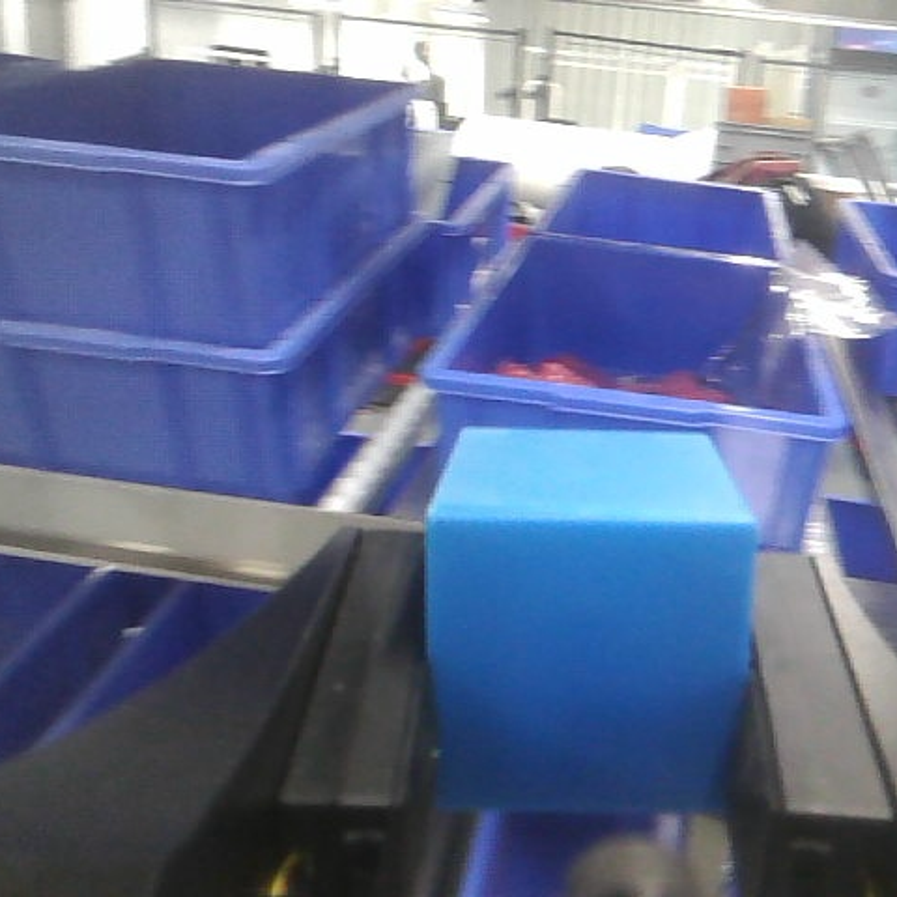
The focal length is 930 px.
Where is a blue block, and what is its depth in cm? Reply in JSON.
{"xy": [593, 552], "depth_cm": 9.5}
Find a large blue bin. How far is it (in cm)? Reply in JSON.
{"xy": [634, 309], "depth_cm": 123.5}
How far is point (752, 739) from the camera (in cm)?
9.3
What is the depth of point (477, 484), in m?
0.101
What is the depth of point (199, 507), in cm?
81.7
